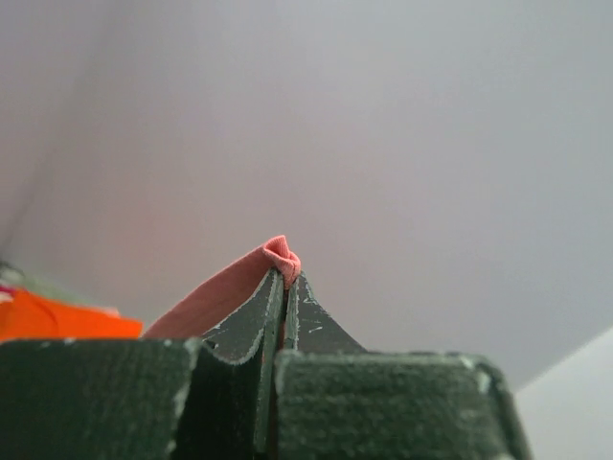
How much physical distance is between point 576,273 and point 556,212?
17.5 cm

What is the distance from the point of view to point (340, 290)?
2.673ft

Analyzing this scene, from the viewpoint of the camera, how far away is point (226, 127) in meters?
0.64

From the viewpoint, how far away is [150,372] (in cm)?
3.2

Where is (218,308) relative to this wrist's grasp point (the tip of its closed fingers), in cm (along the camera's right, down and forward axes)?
(-3.0, 1.4, 0.7)

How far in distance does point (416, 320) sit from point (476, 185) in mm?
340

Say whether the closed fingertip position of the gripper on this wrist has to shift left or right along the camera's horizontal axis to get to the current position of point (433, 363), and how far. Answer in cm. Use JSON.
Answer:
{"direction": "right", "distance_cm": 1.7}

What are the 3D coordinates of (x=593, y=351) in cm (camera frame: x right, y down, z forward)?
(67.3, 27.7, 86.6)

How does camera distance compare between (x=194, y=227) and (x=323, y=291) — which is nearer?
(x=194, y=227)

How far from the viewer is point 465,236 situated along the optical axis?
2.470ft

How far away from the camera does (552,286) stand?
2.684 feet

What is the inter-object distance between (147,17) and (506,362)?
105.9 centimetres

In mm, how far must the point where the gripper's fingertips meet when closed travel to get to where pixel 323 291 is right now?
677

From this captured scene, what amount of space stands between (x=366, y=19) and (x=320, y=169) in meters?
0.25

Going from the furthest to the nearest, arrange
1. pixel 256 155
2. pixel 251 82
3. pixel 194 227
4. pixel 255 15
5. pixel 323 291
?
pixel 323 291 → pixel 194 227 → pixel 256 155 → pixel 251 82 → pixel 255 15

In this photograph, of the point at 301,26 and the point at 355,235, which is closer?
the point at 301,26

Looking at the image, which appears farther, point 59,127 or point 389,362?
point 59,127

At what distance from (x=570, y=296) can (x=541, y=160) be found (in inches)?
14.13

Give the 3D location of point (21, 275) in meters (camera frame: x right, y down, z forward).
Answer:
(-0.572, 0.087, 0.748)

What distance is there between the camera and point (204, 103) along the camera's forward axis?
24.33 inches

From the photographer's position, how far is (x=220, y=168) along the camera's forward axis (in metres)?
0.67

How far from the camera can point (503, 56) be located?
589 mm

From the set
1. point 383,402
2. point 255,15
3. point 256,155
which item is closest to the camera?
point 383,402

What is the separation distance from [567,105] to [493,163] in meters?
0.14

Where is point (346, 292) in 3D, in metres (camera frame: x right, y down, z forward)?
(0.090, 0.131, 0.818)

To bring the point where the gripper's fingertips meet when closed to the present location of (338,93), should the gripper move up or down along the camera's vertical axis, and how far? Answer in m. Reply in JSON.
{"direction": "up", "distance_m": 0.246}

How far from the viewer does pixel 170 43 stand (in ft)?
1.88
